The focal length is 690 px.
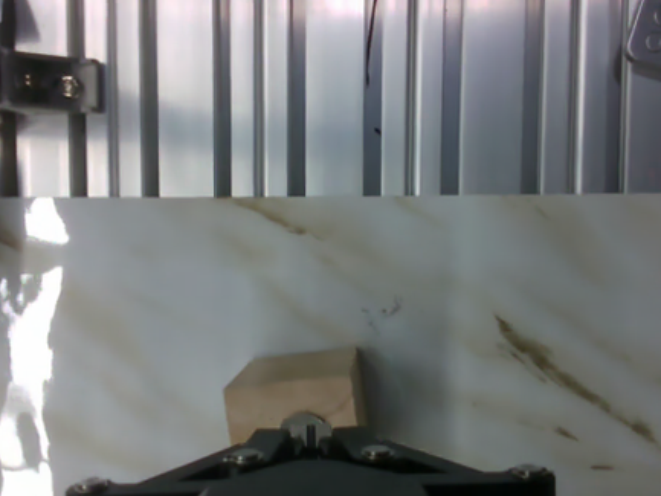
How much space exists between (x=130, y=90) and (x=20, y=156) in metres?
0.07

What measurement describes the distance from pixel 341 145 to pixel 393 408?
0.461 feet

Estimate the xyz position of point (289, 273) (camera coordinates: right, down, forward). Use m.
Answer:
(-0.022, 0.014, 0.365)

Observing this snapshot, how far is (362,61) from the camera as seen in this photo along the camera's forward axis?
357mm

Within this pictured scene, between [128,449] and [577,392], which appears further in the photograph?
[128,449]

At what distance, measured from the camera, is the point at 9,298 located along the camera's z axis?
0.38m

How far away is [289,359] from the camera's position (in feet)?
1.16

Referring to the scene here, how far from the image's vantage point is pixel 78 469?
38.4 cm

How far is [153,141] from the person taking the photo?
1.220 feet

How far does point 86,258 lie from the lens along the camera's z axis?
376 millimetres

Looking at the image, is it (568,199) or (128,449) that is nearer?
(568,199)

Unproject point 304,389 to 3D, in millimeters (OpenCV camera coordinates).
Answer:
(-12, 63, 306)

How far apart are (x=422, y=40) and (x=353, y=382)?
0.577 ft

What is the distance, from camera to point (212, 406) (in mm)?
374

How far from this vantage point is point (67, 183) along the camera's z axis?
0.38 m

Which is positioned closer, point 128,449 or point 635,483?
point 635,483

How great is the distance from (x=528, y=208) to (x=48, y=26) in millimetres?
272

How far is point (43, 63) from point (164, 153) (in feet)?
0.24

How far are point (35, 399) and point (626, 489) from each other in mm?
318

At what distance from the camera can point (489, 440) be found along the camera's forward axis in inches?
14.12

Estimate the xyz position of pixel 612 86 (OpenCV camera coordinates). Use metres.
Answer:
(0.140, -0.080, 0.345)
